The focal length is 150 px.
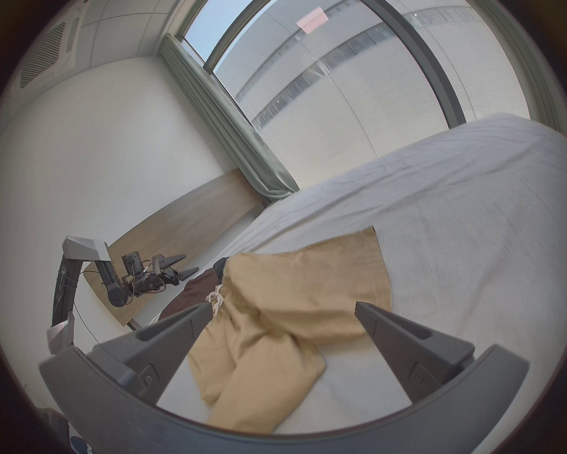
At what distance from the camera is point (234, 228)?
1.229 meters

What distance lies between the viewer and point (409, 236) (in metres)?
0.225

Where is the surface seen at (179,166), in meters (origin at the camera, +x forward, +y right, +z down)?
(1.024, -0.831, -0.483)

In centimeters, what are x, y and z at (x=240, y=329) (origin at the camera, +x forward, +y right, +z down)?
(22.4, -7.4, 17.2)

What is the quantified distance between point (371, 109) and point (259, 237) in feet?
3.598

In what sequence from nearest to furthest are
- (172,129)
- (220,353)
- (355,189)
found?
(220,353), (355,189), (172,129)

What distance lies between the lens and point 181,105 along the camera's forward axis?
108.5 cm

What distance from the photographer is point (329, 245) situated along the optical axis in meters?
0.357

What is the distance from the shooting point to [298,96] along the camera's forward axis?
3.062ft

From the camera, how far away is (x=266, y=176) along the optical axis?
1.279 m

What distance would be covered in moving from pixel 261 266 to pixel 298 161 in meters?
1.071

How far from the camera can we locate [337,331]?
15.6 cm

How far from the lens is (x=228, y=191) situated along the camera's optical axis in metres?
1.219

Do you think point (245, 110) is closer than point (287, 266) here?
No

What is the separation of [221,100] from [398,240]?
155.3 cm

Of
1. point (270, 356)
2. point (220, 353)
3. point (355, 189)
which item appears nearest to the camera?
point (270, 356)

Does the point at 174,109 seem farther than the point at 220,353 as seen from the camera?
Yes

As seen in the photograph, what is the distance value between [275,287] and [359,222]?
257 mm

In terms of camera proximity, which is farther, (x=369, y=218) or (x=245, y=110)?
(x=245, y=110)

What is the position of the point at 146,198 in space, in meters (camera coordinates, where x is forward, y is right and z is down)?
(0.815, -0.934, -0.196)

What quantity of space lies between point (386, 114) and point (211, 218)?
142.7 centimetres

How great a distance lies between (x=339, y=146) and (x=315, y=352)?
3.959 ft

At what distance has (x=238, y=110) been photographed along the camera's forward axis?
1146 mm
